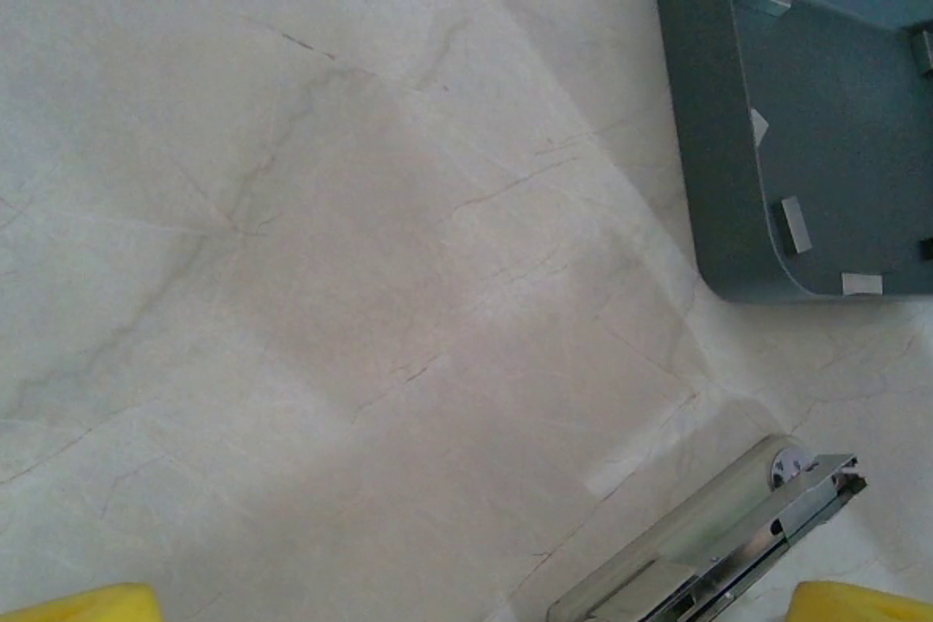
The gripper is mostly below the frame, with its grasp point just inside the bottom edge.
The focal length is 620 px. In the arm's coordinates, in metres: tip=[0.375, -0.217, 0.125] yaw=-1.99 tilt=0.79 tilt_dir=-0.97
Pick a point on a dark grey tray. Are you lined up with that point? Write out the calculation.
Dark grey tray: at (873, 141)
Going straight down, the gripper lands at: (308, 561)
Error right in the picture ≈ 0.308 m
Error up in the picture ≈ 0.218 m
Picture right, in the arm's axes = (cos(yaw), sin(yaw)) = (cos(-1.99), sin(-1.99)) = (-0.407, -0.913)
Picture up, in the arm's axes = (-sin(yaw), cos(yaw)) = (0.913, -0.407)
Move = error right × picture right + error up × picture up = 0.308 × (-0.407, -0.913) + 0.218 × (0.913, -0.407) = (0.074, -0.370) m
Goal = tip + move = (0.375, -0.217) + (0.074, -0.370) = (0.449, -0.587) m
Distance to move = √(0.074² + (-0.370)²) = 0.377 m
Lined up (within 0.02 m)? 0.377 ≥ 0.02, so no
